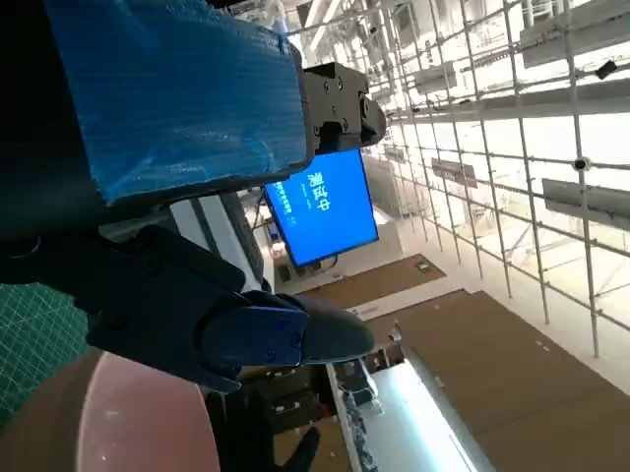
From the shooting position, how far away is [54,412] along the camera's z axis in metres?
0.17

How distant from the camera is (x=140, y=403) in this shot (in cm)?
28.6

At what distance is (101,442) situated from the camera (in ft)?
0.84

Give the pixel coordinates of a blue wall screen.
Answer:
(324,206)

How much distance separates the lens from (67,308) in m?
0.33

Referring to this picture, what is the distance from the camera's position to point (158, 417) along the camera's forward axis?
299mm

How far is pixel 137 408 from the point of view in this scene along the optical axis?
28.4 centimetres
